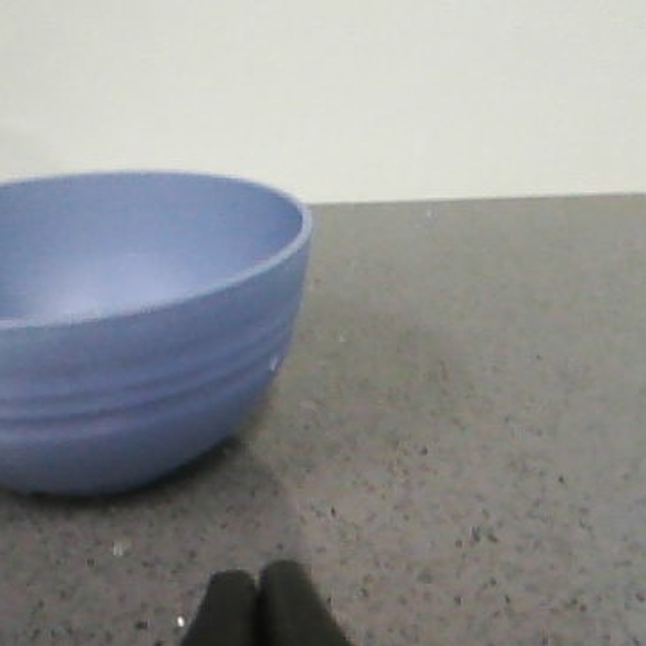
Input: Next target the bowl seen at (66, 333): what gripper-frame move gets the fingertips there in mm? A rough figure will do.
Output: left: 44, up: 13, forward: 95
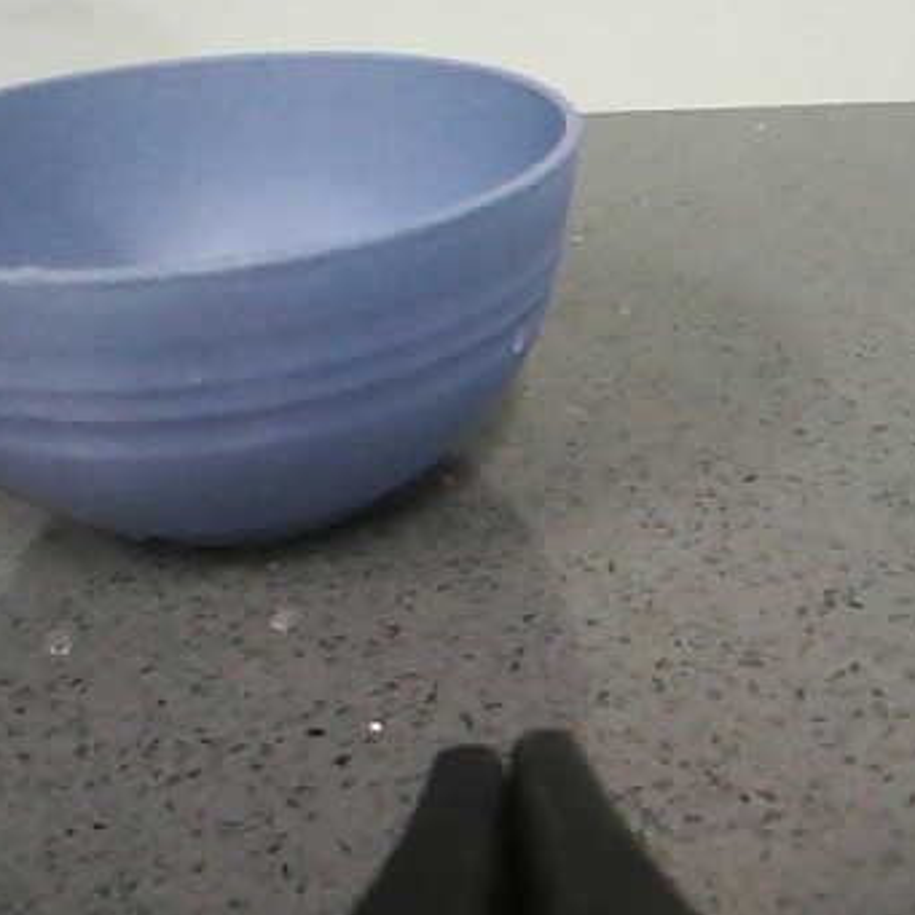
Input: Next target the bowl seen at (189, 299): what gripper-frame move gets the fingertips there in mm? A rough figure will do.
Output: left: 47, up: 27, forward: 94
